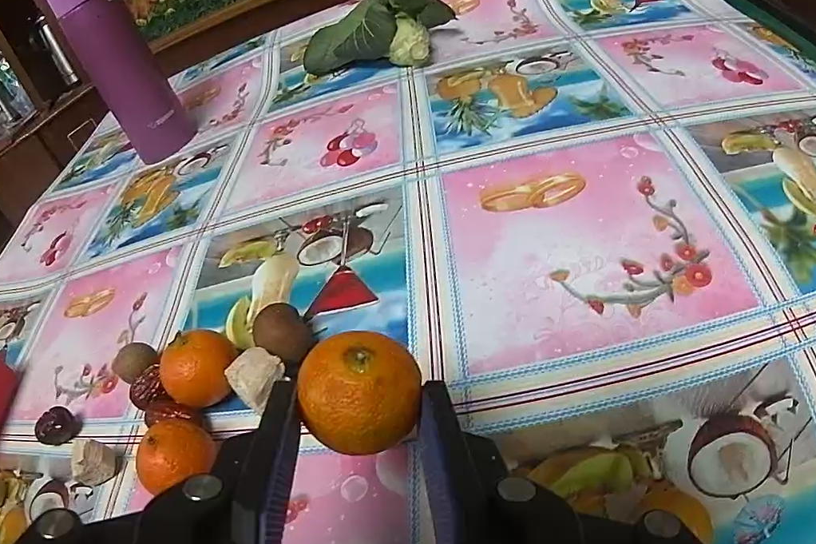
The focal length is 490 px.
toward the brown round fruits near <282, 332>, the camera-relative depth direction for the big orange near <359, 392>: farther
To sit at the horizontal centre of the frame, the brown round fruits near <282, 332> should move right.
